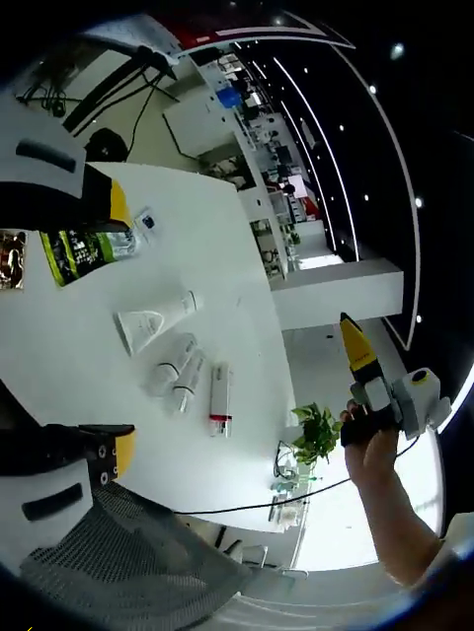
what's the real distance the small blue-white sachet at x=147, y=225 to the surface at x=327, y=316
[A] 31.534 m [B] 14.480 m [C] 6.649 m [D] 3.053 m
D
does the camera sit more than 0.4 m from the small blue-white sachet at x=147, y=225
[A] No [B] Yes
A
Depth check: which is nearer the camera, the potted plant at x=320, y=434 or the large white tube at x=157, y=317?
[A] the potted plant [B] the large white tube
B
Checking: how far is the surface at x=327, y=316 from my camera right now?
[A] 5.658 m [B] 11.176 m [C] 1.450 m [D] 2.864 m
D
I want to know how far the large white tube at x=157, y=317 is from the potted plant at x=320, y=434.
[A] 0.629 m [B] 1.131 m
B
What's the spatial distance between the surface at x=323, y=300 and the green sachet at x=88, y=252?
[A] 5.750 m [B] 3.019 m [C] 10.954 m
B
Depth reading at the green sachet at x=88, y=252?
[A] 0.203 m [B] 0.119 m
A
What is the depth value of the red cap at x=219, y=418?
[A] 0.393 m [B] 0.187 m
A
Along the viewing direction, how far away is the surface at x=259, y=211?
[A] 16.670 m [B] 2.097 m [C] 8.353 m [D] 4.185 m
B
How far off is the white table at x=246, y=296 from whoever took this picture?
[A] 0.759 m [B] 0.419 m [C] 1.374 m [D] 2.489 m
A
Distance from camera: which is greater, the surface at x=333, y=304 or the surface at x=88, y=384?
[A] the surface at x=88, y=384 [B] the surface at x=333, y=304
B
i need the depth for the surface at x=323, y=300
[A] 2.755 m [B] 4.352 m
A
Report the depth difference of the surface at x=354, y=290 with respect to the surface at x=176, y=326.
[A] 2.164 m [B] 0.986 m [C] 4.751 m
A
